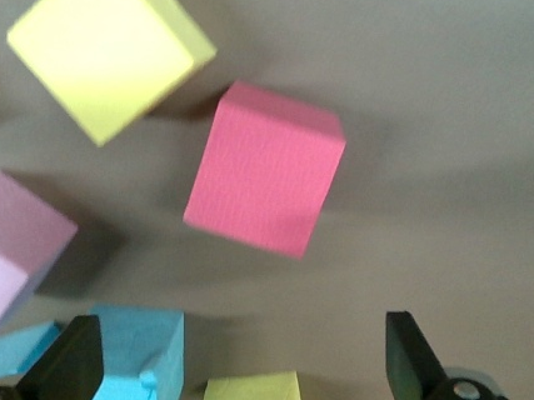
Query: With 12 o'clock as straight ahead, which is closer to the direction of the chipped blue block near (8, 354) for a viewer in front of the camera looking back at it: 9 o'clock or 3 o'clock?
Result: 3 o'clock
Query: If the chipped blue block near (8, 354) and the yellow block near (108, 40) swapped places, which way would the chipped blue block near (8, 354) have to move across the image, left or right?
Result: right
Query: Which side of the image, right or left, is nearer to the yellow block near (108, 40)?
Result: left
